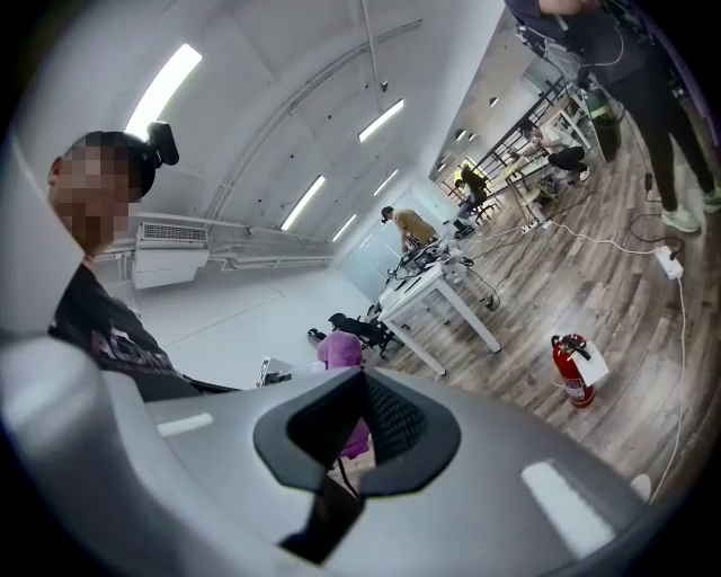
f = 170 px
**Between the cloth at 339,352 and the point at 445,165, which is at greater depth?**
point at 445,165

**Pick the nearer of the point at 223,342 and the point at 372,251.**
point at 223,342

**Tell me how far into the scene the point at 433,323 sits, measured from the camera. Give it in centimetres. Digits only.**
208

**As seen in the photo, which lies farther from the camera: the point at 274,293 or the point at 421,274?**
point at 274,293

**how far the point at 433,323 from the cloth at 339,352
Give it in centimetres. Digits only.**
215

